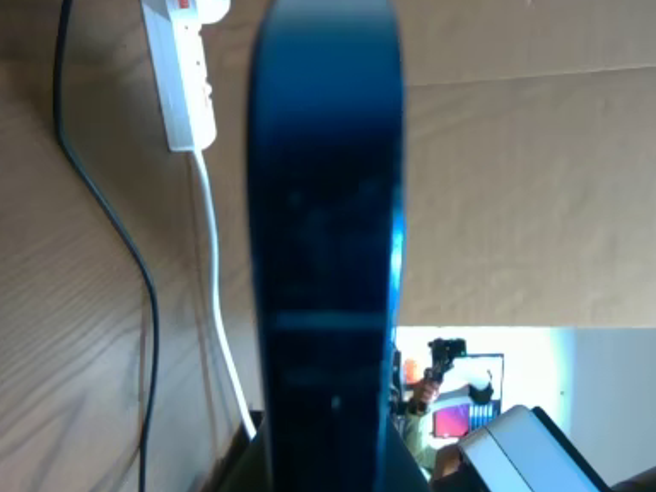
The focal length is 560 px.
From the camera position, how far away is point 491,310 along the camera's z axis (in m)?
0.939

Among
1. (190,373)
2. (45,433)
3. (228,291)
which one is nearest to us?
(45,433)

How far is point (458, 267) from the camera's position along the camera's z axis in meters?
0.921

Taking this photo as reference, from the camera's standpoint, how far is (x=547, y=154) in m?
0.829

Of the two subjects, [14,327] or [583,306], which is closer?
[14,327]

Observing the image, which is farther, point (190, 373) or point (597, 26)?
point (597, 26)

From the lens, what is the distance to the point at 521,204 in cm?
86.2

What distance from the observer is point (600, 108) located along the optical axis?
2.599ft

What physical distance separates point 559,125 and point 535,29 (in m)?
0.142

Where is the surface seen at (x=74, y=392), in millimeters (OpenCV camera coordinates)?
(-153, 88, 338)

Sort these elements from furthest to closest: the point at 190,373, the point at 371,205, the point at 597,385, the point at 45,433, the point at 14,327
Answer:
the point at 597,385, the point at 190,373, the point at 45,433, the point at 14,327, the point at 371,205

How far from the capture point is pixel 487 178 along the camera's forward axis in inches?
33.82

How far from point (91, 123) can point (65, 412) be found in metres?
0.182

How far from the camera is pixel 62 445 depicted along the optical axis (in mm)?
325

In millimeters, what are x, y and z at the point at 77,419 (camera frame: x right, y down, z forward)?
(-152, 105, 340)

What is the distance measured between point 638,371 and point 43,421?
366.1 centimetres

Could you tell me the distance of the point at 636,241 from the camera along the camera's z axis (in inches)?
33.32

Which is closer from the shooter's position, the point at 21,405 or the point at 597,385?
the point at 21,405

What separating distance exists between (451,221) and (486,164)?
105 millimetres

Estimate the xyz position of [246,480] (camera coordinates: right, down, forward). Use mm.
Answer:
(-10, 28, 67)

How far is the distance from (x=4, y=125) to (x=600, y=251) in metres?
0.832

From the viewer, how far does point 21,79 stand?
302 millimetres

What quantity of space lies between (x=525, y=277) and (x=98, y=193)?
72.2cm
